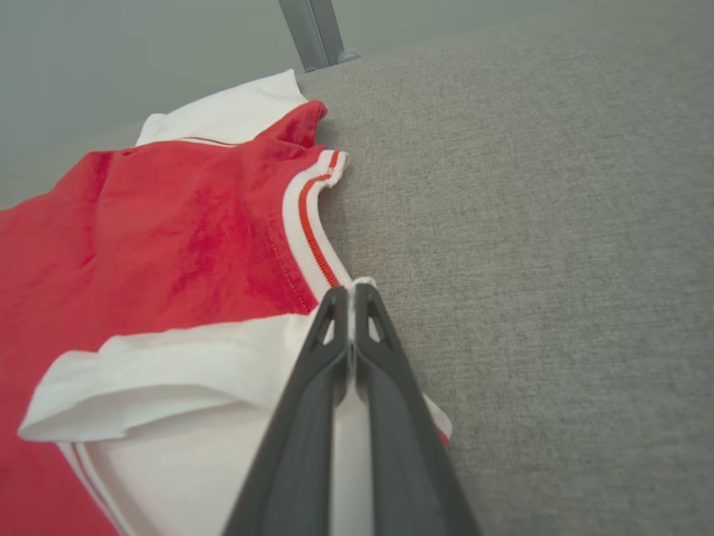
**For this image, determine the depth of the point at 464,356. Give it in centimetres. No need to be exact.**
about 13 centimetres

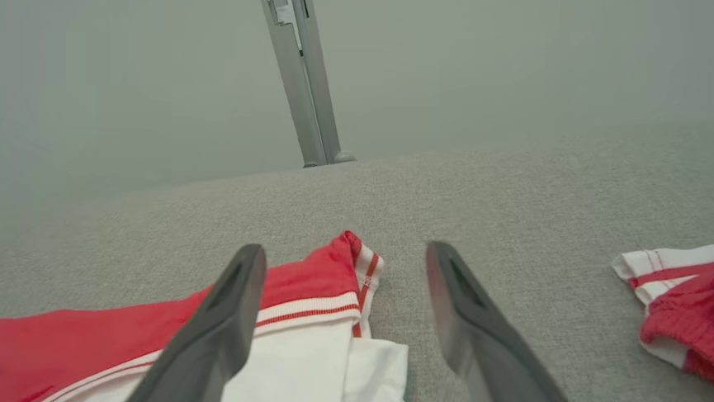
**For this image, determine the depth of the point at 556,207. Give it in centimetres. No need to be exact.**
about 29 centimetres

